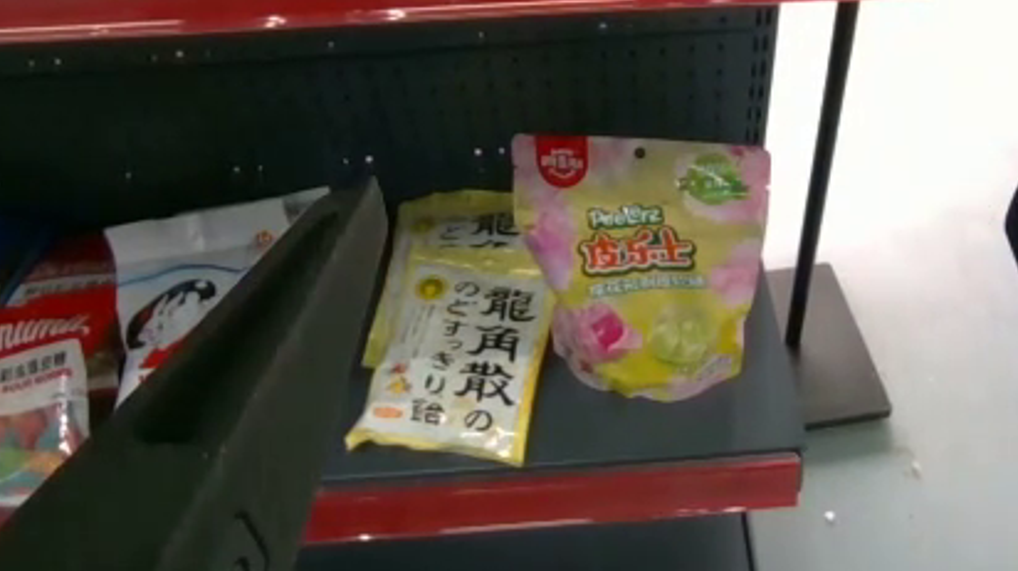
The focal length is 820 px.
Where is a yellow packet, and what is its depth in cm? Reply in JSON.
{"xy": [641, 208], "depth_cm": 54.5}
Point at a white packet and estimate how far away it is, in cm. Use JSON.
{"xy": [184, 255], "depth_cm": 67.7}
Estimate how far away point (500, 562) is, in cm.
94.7
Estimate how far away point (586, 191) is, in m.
0.549
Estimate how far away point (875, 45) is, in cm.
176.6
